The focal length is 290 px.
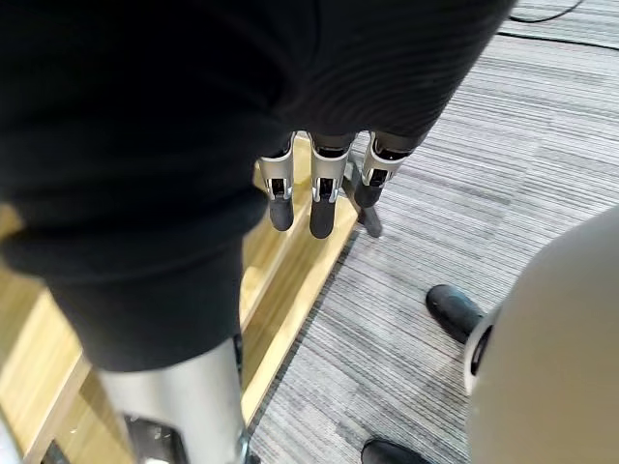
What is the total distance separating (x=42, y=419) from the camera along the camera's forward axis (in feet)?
0.724

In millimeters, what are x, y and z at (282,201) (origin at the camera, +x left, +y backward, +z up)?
(10, -145, 22)

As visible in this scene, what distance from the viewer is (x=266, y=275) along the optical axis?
36.6cm

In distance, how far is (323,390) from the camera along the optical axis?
0.557 meters

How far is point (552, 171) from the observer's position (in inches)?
19.97

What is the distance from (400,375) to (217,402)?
527 millimetres

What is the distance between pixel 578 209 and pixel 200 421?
2.109 feet

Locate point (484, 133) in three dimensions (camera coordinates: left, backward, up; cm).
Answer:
(-35.2, -56.7, 21.5)

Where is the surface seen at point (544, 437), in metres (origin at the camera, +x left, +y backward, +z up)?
(-0.104, -0.124, -0.083)

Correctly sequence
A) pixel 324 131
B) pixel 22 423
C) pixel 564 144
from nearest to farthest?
pixel 324 131, pixel 22 423, pixel 564 144

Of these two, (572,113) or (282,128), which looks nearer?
(282,128)

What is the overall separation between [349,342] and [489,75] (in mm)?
605

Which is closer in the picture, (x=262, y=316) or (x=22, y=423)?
(x=22, y=423)

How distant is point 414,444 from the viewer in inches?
19.10

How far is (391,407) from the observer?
1.671 ft

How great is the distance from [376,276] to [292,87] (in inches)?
21.61

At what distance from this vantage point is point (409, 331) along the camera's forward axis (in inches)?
20.83

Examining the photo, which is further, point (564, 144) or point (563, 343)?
point (564, 144)

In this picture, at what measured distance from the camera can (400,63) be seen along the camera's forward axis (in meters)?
0.054

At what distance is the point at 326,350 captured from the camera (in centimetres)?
57.5

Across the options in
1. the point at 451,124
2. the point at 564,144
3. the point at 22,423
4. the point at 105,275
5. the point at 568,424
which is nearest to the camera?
the point at 105,275

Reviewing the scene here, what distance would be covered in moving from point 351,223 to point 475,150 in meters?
0.289

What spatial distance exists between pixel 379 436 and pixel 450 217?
1.352ft
